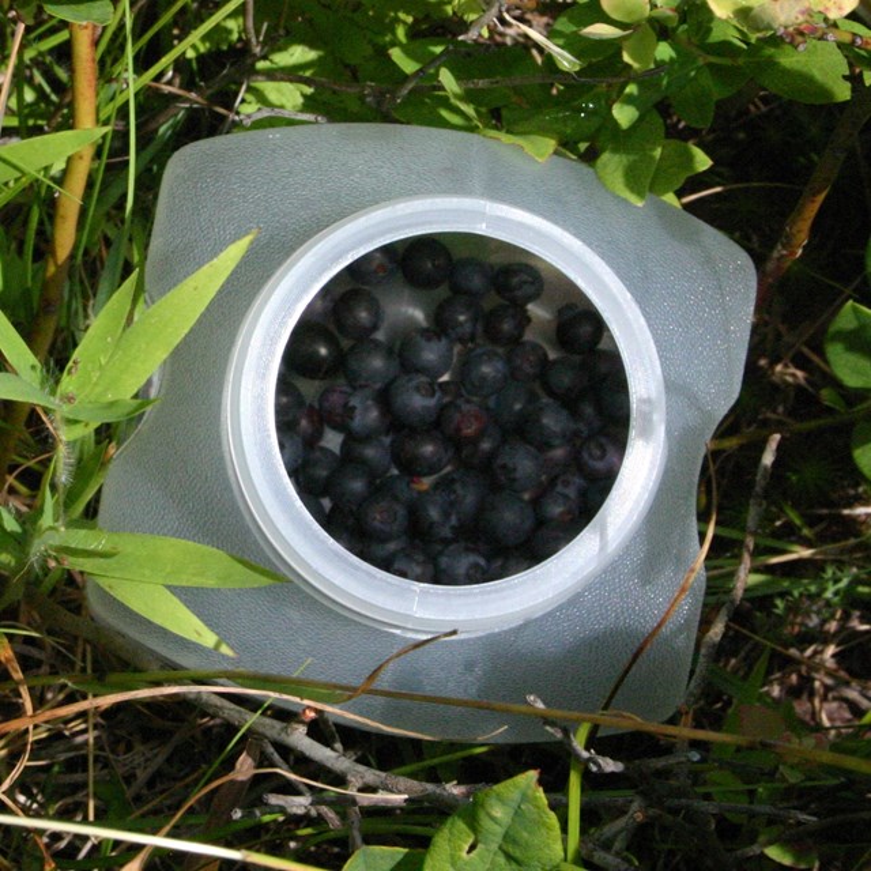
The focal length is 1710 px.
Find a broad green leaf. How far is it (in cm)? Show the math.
Location: (155, 561)
Opposite edges: (38, 542), (286, 580)
Apparent size = √((286 - 38)² + (580 - 542)²) = 251 px
Actual size ≈ 5.1 cm
Depth = focal length · actual size / apparent size = 1710 · 5.1 / 251 = 34.7 cm
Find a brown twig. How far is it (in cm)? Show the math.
Location: (741, 577)
Opposite edges: (689, 711), (779, 433)
Apparent size = √((779 - 689)² + (711 - 433)²) = 292 px
Actual size ≈ 6.8 cm
Depth = focal length · actual size / apparent size = 1710 · 6.8 / 292 = 39.8 cm
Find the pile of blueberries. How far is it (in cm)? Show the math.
Location: (449, 419)
Opposite edges: (281, 368), (618, 468)
Apparent size = √((618 - 281)² + (468 - 368)²) = 352 px
Actual size ≈ 8.6 cm
Depth = focal length · actual size / apparent size = 1710 · 8.6 / 352 = 41.8 cm
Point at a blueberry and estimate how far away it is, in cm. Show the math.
Location: (421, 452)
Opposite edges: (391, 451), (452, 453)
Apparent size = √((452 - 391)² + (453 - 451)²) = 61 px
Actual size ≈ 1.5 cm
Depth = focal length · actual size / apparent size = 1710 · 1.5 / 61 = 42.0 cm
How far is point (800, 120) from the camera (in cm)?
45.3
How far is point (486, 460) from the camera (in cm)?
42.0
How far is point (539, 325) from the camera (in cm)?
43.8
